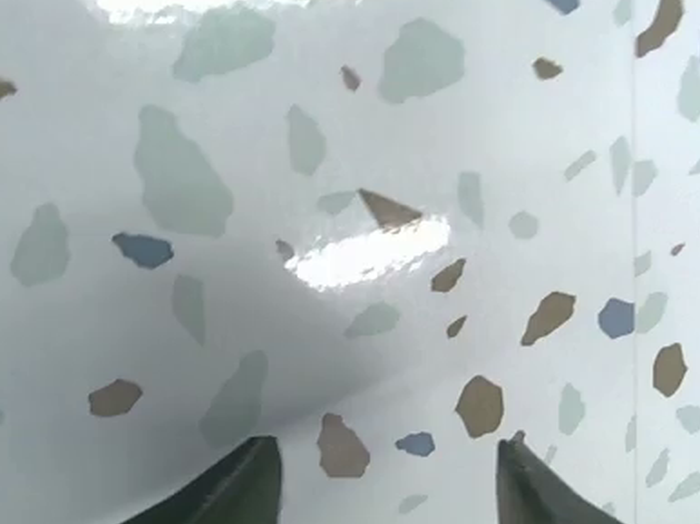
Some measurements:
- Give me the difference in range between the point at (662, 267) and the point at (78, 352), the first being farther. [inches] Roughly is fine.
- About 2 inches.
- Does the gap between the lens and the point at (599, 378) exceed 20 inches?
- No.
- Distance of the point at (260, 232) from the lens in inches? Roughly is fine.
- About 6 inches.
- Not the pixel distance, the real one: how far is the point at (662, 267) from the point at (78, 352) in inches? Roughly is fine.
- About 6 inches.
